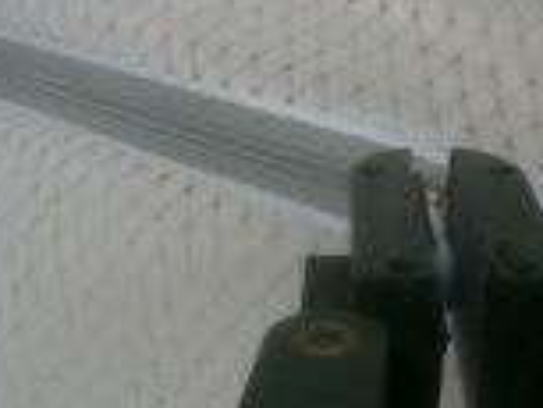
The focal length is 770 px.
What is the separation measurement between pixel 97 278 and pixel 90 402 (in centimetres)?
2.8

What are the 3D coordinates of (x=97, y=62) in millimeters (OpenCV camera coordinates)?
(-43, -36, 197)

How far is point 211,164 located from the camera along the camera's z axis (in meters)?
0.175

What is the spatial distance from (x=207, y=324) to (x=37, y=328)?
0.156ft

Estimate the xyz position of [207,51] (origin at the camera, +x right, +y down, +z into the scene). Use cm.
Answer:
(-1.4, -3.6, 18.1)

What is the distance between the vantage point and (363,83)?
160 millimetres

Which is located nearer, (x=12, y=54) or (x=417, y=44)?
(x=417, y=44)

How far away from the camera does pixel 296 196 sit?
0.164 m

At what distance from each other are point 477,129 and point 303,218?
4.2 centimetres

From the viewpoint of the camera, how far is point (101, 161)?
19.0 centimetres

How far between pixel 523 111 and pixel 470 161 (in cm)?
3.6

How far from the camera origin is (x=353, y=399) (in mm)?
63

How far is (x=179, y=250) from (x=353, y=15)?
0.064 metres

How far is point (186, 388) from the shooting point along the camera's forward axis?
0.562 ft

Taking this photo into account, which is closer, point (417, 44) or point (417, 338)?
point (417, 338)

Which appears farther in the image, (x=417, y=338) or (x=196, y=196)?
(x=196, y=196)

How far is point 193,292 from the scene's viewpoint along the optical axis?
6.79 inches

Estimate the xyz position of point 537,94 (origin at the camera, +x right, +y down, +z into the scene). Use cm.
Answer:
(4.8, -2.0, 13.3)

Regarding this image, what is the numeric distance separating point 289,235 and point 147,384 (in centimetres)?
4.7

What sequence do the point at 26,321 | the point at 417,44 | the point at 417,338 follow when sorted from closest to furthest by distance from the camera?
the point at 417,338
the point at 417,44
the point at 26,321

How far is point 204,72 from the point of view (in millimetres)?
180

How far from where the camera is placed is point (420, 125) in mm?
151

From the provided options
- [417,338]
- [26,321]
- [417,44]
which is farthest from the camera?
[26,321]
